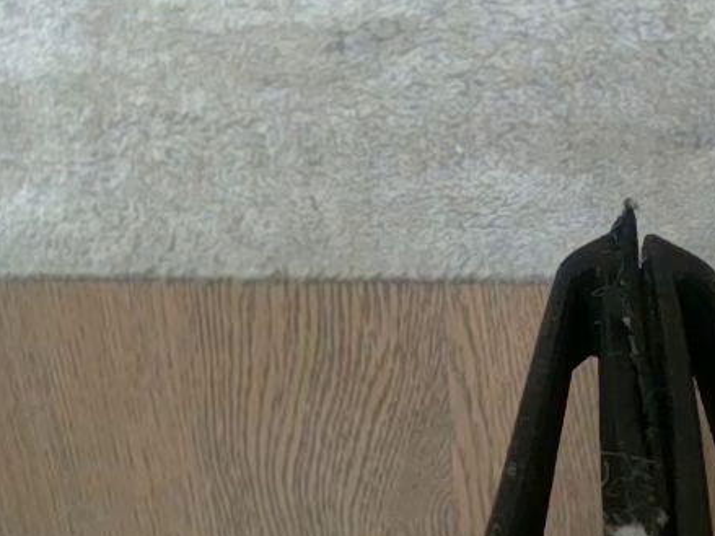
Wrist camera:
camera depth of the spot at pixel (28, 136) ... 50.9cm
the spot at pixel (381, 383) to the spot at pixel (365, 310) dist ... 4.0cm
lens-to-spot at pixel (401, 158) distance ... 47.0cm
the spot at pixel (367, 497) depth value ... 55.2cm
viewer distance to the spot at pixel (365, 310) ... 51.1cm
distance from camera to the spot at pixel (381, 383) ... 52.4cm
